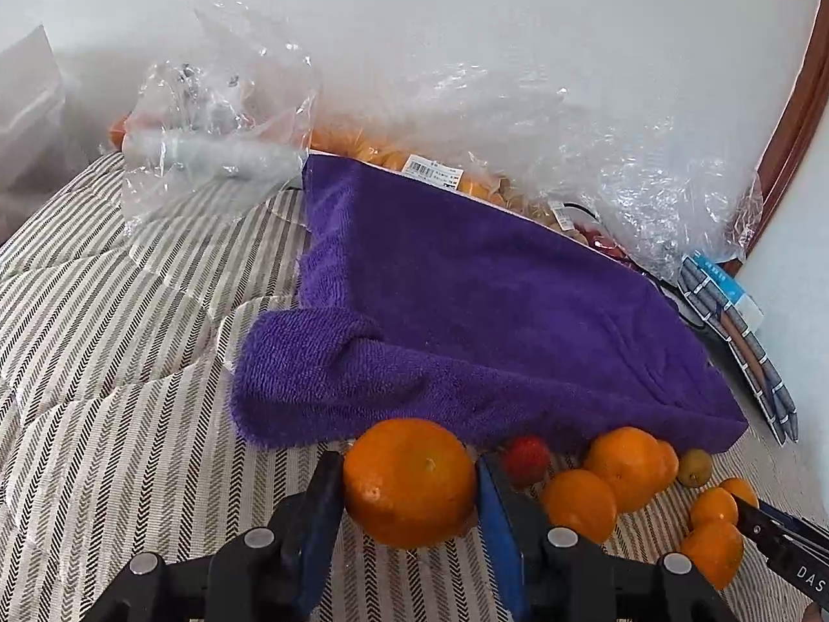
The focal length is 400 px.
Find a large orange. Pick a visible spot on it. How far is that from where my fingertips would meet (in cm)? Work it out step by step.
Where the fingertips would meet: pixel (408, 463), depth: about 13.1 cm
Large orange: pixel (410, 482), depth: about 10.1 cm
Ahead = object depth - fingertip depth = 10.1 - 13.1 = -3.0 cm
Right of the fingertips: about 0.0 cm
Down from the fingertips: about -0.3 cm
Straight-line distance = sqrt(ahead^2 + right^2 + down^2) = sqrt((-3.0)^2 + 0.0^2 + (-0.3)^2) = 3.0 cm
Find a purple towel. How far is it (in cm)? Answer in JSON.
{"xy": [481, 314], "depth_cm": 24.4}
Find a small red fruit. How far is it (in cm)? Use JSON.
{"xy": [526, 460], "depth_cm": 15.6}
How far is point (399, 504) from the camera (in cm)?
9.9
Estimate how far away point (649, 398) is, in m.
0.258
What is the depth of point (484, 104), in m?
0.375
